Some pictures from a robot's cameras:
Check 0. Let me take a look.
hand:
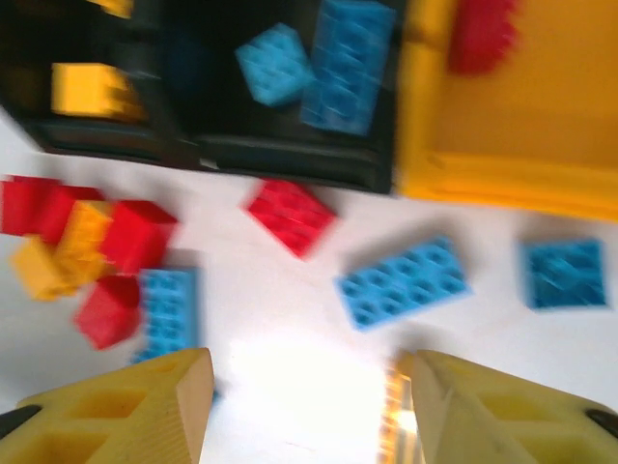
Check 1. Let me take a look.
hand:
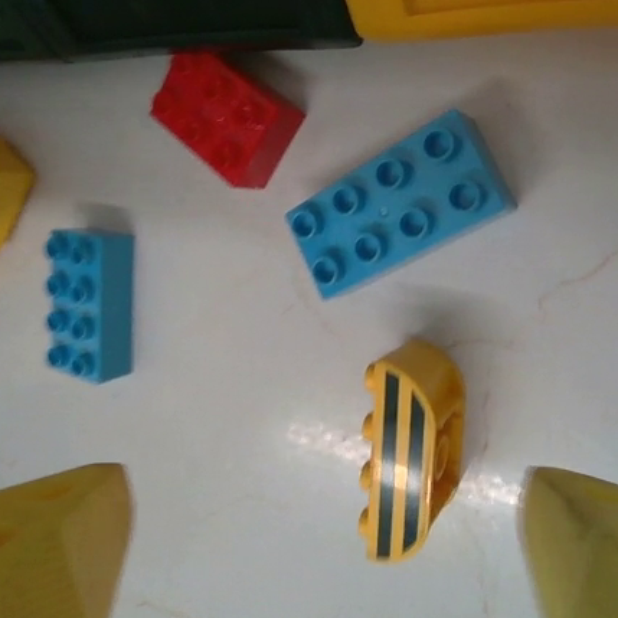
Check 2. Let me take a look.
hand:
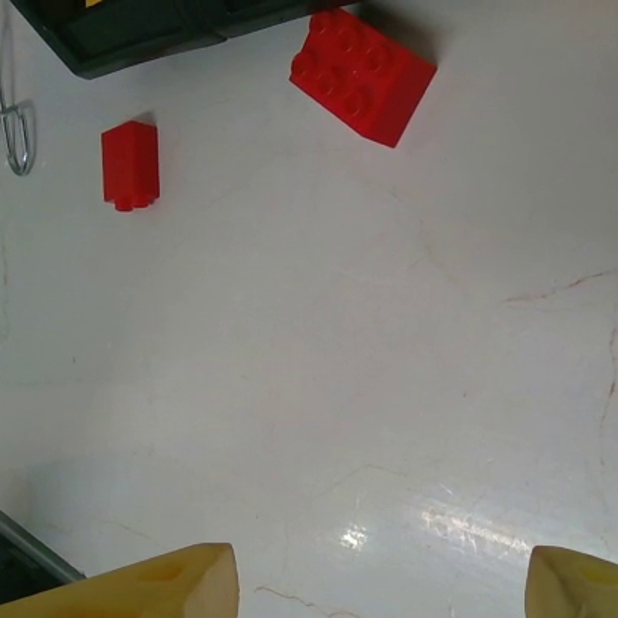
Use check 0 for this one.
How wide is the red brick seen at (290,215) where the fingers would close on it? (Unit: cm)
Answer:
Roughly 4.4 cm.
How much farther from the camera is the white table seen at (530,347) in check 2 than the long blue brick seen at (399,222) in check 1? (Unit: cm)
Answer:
3.4 cm.
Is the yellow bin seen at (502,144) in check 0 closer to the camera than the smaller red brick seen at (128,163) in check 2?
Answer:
Yep.
